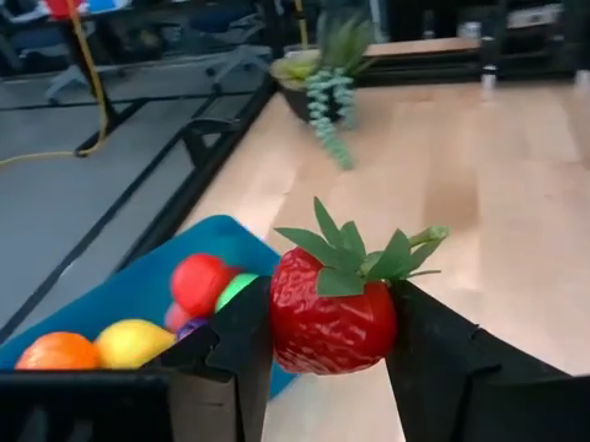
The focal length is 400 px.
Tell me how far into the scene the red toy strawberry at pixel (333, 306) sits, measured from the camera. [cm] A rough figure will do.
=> 8
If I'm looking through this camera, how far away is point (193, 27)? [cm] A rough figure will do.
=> 296
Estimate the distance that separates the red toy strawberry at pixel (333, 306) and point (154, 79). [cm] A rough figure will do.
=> 364
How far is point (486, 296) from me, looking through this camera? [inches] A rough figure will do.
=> 11
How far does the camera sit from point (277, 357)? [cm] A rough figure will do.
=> 9
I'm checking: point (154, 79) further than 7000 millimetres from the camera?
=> no
